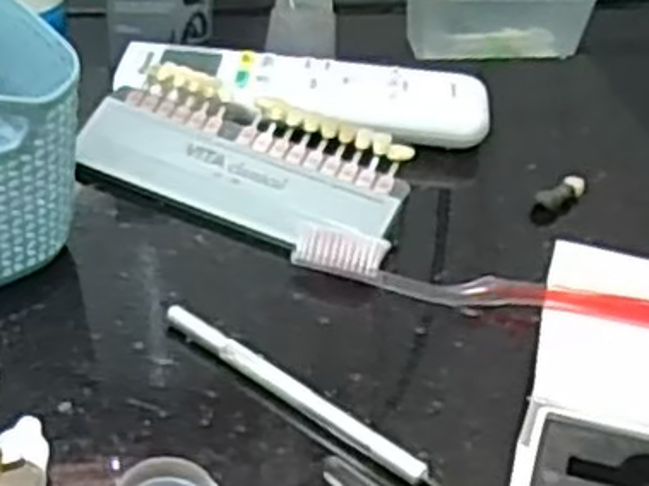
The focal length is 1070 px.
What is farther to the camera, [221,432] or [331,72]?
[331,72]

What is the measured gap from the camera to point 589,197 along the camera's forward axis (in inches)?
19.32

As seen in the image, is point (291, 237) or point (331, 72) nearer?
point (291, 237)

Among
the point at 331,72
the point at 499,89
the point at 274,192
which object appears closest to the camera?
the point at 274,192

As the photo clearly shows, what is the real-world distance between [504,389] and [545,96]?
0.751ft

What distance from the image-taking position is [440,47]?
2.018 ft

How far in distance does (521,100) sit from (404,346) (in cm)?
21.1

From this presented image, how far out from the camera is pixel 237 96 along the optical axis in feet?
1.614

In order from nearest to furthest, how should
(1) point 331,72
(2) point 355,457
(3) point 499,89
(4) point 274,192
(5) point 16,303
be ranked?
(2) point 355,457 → (5) point 16,303 → (4) point 274,192 → (1) point 331,72 → (3) point 499,89

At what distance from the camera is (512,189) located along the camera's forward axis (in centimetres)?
49.6

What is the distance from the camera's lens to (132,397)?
0.376 m

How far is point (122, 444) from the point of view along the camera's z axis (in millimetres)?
357

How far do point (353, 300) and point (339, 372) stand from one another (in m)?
0.041

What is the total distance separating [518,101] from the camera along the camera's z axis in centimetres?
56.8

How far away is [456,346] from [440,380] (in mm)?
19

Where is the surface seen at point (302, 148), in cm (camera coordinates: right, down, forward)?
(-1.0, -4.2, 47.2)

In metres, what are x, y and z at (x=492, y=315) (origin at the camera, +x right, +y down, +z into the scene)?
(0.066, 0.029, 0.423)

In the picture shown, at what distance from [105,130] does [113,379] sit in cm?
14.3

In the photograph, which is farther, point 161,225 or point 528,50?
point 528,50

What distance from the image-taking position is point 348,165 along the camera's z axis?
0.466 m

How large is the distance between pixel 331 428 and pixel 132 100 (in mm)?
204

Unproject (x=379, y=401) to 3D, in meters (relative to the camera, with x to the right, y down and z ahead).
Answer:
(0.020, 0.057, 0.387)

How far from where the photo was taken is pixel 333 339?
1.334 feet
